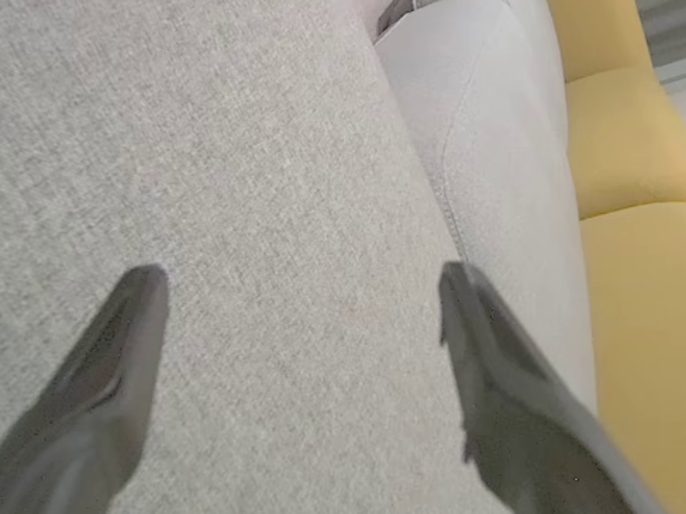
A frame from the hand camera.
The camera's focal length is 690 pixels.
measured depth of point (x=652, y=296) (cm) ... 135.5
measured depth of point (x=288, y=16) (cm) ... 26.5
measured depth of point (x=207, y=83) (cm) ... 19.9
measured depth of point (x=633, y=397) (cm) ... 113.0
